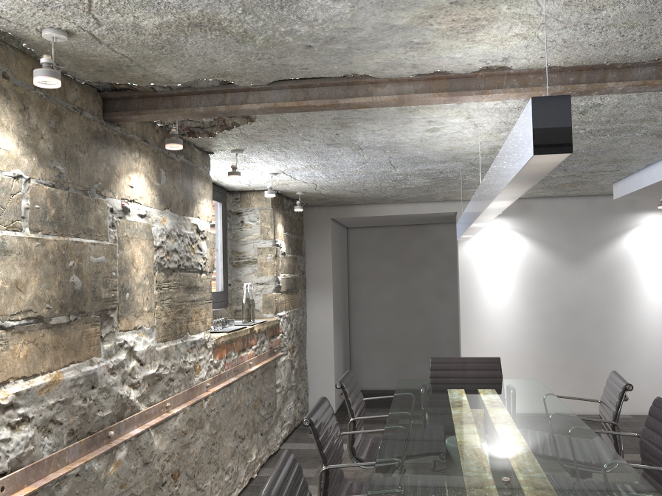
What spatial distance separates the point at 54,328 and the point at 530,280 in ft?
17.0

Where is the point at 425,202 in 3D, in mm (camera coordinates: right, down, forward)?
(963, -466, 6669)

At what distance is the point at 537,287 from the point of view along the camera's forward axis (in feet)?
21.2

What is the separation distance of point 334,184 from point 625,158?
2.15m

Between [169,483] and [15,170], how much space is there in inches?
69.3

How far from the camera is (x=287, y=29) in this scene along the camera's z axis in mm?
1964

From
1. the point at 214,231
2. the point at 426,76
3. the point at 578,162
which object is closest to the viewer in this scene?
the point at 426,76

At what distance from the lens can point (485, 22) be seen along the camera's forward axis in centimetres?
194

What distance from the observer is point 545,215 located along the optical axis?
6490mm

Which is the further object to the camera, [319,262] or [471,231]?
[319,262]

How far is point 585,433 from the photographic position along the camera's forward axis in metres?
2.78

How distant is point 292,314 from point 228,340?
2.08m

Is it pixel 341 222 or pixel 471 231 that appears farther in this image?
pixel 341 222

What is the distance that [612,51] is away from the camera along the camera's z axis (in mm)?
2221

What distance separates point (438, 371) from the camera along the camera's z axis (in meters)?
4.43

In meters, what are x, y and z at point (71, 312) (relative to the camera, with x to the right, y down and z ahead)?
(-0.91, 0.23, 2.31)

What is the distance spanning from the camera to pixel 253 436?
15.1 ft

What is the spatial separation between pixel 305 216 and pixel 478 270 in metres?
1.86

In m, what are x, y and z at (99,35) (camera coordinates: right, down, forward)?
(-0.70, -0.64, 1.99)

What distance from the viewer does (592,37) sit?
2.08m

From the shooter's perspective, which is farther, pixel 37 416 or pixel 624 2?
pixel 37 416

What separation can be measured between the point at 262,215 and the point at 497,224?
8.17 feet

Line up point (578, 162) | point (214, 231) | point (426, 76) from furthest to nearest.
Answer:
point (214, 231), point (578, 162), point (426, 76)
